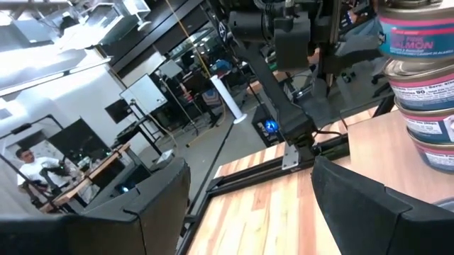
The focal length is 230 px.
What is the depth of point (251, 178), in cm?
73.2
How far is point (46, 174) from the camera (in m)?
3.084
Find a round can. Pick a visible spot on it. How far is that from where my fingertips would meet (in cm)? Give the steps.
Where the fingertips would meet: pixel (250, 169), depth ≈ 11.0 cm
Round can: pixel (421, 81), depth ≈ 20.4 cm
Forward = object depth - fingertip depth = 20.4 - 11.0 = 9.4 cm
Right of the fingertips ≈ 16.3 cm
Down from the fingertips ≈ -6.2 cm
Distance = √(forward² + right² + down²) = √(9.4² + 16.3² + (-6.2)²) = 19.8 cm
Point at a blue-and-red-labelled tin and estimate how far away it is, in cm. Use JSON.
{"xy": [429, 123], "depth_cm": 22.2}
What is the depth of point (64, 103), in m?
4.351
